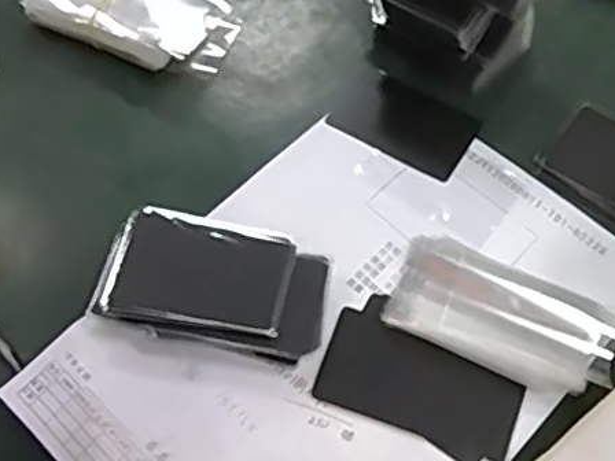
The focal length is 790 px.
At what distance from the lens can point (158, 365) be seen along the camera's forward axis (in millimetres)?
409

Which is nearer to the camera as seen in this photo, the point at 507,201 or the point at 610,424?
the point at 610,424

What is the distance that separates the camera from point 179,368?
0.410 meters

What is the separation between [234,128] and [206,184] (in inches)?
1.70

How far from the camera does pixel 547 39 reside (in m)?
0.513

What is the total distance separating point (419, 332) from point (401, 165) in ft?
0.360

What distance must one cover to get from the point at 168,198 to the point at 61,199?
0.203 ft

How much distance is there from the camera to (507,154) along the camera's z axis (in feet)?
1.567

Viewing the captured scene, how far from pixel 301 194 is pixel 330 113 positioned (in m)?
0.061

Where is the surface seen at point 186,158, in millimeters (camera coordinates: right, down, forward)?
(-73, -43, 480)

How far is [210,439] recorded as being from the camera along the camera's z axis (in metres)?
0.394

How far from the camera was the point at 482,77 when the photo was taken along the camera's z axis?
49.9 centimetres

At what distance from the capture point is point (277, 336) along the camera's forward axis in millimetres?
401

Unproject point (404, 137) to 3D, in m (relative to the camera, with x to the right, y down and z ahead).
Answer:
(0.060, -0.057, 0.487)

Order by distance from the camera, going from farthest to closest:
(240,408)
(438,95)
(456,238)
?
1. (438,95)
2. (456,238)
3. (240,408)

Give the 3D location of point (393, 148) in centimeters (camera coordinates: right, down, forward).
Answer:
(5.2, -5.0, 48.3)

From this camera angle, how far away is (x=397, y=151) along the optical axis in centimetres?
48.1

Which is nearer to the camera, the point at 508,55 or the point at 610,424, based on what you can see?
the point at 610,424

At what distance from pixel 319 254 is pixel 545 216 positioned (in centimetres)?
13.5

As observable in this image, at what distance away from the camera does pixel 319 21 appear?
0.528 metres

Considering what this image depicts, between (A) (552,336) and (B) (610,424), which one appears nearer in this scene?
(B) (610,424)

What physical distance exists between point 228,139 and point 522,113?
0.597 ft

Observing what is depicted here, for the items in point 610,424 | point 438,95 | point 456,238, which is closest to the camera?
point 610,424
